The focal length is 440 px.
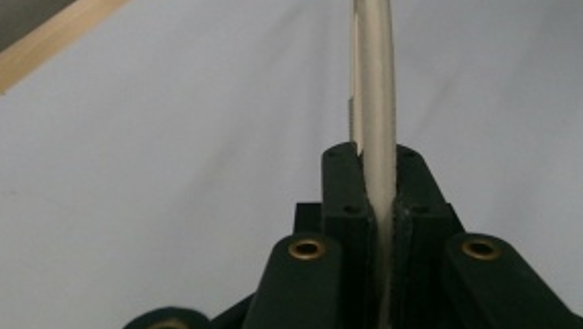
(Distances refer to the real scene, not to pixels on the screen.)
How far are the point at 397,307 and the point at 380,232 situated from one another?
0.01 metres

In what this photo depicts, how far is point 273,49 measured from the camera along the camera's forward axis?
0.32m

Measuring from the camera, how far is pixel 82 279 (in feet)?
0.78

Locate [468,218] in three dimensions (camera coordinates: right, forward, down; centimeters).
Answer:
(8.7, 21.0, 2.6)

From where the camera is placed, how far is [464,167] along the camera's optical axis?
0.23 metres

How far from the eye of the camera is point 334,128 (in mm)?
262

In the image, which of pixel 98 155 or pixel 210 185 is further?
pixel 98 155

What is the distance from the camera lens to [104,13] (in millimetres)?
433

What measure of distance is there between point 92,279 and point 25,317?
3.5 cm

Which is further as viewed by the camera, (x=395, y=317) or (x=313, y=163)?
(x=313, y=163)

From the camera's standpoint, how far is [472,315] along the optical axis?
0.06 meters

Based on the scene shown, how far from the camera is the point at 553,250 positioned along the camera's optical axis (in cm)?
19.2

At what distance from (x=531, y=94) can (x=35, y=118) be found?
33.0 cm

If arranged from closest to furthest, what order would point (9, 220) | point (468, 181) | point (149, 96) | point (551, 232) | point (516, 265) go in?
point (516, 265)
point (551, 232)
point (468, 181)
point (9, 220)
point (149, 96)

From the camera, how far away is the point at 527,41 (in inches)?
10.71

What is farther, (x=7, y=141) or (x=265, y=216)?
(x=7, y=141)

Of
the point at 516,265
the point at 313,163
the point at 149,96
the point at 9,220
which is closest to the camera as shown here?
the point at 516,265

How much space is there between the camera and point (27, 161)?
0.983ft

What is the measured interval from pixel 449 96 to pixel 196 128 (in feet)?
0.52

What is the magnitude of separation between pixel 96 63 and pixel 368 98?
32.0cm

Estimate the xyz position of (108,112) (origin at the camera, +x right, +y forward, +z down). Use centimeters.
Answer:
(-12.5, 31.3, -3.6)

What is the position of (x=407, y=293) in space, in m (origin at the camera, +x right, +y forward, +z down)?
(0.021, 0.080, 0.024)

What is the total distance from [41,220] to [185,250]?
0.10 meters
